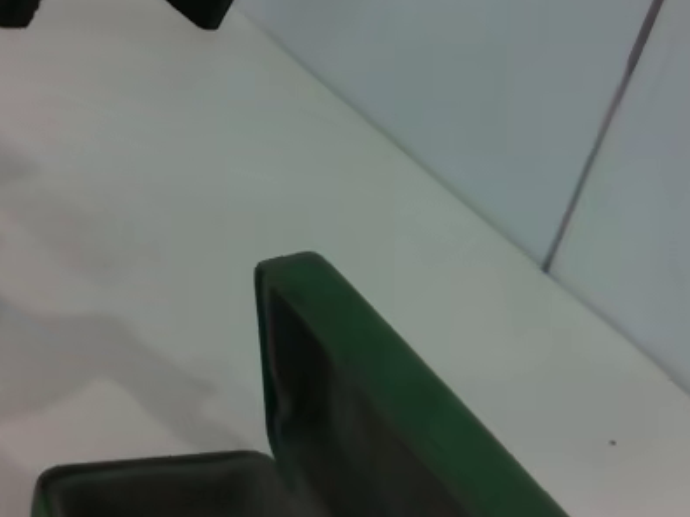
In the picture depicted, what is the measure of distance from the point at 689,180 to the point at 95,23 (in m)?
0.41

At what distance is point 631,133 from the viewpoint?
46.3 cm

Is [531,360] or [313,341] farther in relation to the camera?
[531,360]

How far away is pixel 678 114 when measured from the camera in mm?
441

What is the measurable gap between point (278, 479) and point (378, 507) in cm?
3.8

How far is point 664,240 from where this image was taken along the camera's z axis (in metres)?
0.45

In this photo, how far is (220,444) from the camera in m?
0.32

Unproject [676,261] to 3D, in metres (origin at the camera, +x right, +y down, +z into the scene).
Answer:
(0.141, 0.001, 0.444)

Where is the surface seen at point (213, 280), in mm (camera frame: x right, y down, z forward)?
(-51, 8, 415)

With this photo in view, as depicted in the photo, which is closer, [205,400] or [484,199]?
[205,400]

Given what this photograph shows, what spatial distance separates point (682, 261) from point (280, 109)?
0.28m

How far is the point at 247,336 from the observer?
38.2 cm

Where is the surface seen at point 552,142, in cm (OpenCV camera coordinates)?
(10.0, -5.6, 50.5)

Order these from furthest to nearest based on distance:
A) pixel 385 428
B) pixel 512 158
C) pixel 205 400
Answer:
1. pixel 512 158
2. pixel 205 400
3. pixel 385 428

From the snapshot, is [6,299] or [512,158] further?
[512,158]

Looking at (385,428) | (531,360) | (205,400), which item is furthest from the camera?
(531,360)

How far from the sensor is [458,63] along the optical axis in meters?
0.57

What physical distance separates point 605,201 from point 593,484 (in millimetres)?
162

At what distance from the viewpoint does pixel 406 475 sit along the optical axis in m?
0.23

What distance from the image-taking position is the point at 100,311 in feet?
1.21

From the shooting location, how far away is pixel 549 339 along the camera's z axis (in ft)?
1.48

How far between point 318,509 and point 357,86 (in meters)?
0.42

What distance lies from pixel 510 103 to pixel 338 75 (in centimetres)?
17.0
